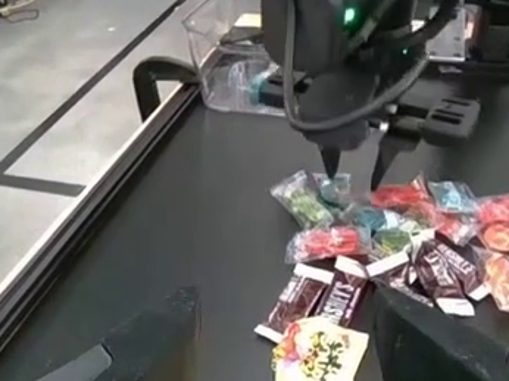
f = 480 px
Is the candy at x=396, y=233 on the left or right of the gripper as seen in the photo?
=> right
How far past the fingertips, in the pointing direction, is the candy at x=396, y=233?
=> approx. 27.9 cm
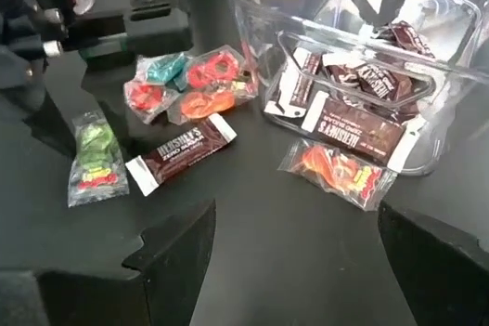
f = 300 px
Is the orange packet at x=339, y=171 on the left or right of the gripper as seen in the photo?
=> right
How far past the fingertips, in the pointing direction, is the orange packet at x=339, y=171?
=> approx. 9.7 cm
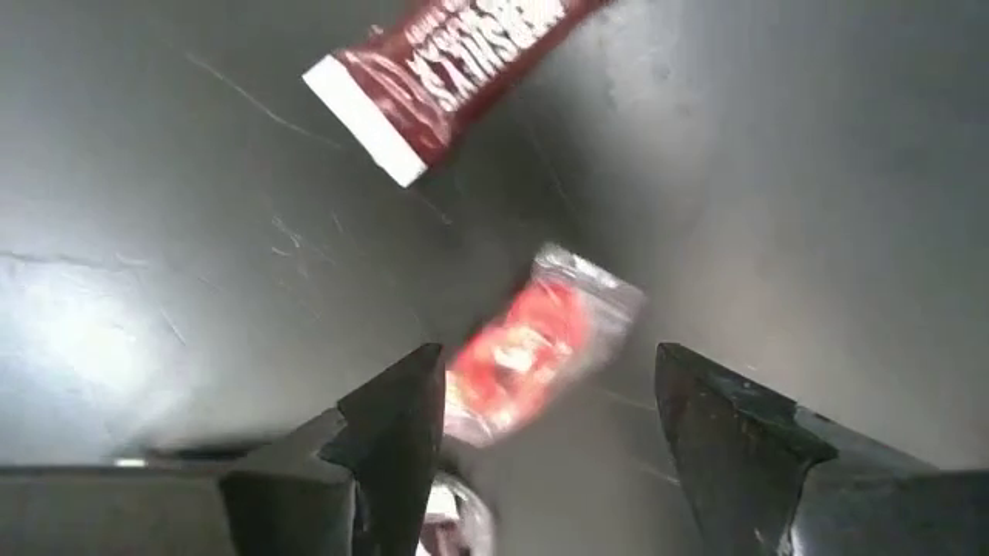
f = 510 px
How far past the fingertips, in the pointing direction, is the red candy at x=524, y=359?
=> approx. 2.1 cm
